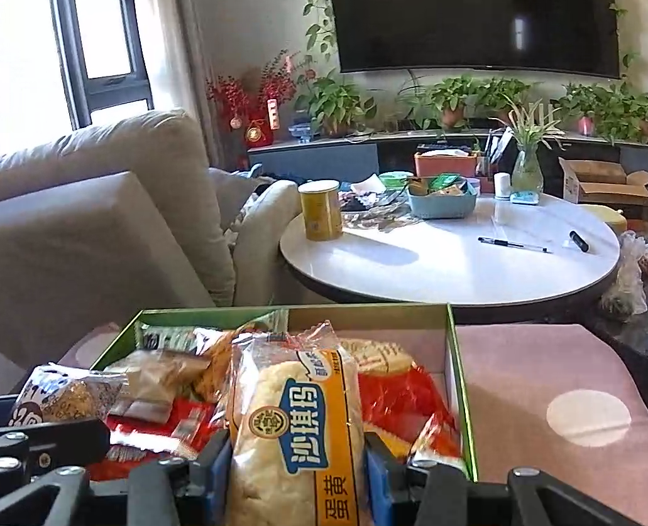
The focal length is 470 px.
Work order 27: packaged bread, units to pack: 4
### Estimate how far from the lens the spot at <291, 475> is. (Unit: inches)
4.3 inches.

### How far does the spot at <124, 351> lie from the point of view of this shot (inches)?
14.4 inches.

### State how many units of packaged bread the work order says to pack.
The work order says to pack 4 units of packaged bread.

### What's the extra depth of the spot at <201, 124> beyond the spot at <132, 437> (inches)?
80.2 inches.

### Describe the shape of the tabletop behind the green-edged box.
The tabletop is rounded, like a circle or an oval.

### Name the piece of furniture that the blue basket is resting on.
A white-topped table

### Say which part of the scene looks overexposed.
The window at upper left

